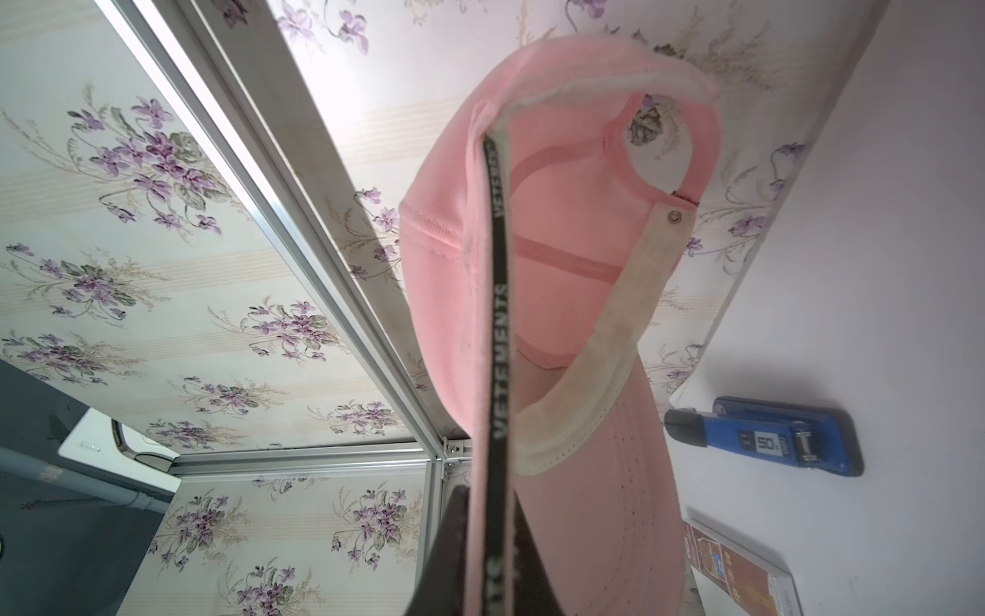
**If I wanted my jaws lined up with the blue stapler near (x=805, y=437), how far would I slide sideways in centimetres?**
From here, 19.8 cm to the right.

**How far is the blue stapler in front of your fingers, counting only the gripper's forward direction in centimetres?**
Around 9.4 cm forward.

